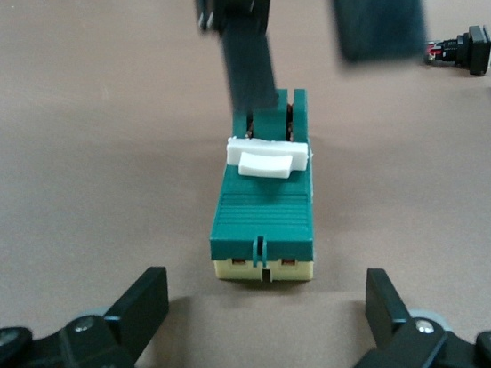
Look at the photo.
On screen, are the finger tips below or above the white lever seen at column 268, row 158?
Below.
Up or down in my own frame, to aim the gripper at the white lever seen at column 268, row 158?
up
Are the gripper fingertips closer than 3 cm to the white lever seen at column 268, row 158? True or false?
False.
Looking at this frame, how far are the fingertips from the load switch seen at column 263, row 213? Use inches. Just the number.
1.6
